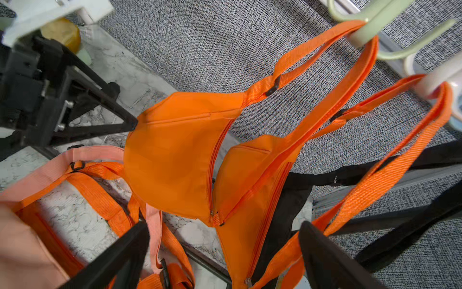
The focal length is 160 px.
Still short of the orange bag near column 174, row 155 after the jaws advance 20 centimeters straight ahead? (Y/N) N
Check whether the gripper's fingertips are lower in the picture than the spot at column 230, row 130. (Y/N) Y
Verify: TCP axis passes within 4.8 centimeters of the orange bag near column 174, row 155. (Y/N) N
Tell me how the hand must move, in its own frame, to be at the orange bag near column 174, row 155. 7.3 centimeters left, 3.0 centimeters down and 13.0 centimeters forward
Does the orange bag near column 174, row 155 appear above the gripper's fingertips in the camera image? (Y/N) Y
